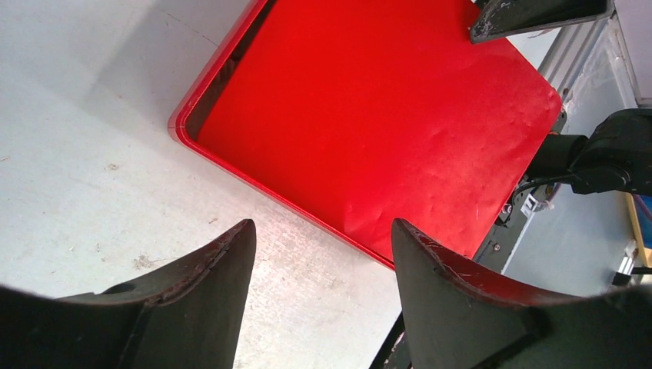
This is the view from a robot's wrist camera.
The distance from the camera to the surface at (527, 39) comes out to 42.9cm.
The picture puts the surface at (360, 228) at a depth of 24.8cm.
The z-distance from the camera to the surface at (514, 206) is 45.4cm.
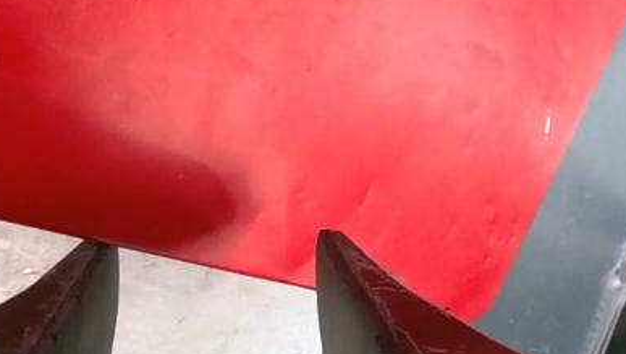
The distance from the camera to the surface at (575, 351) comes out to 74.6cm.
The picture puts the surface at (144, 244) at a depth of 13.4cm.
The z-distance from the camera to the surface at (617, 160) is 66.6cm.
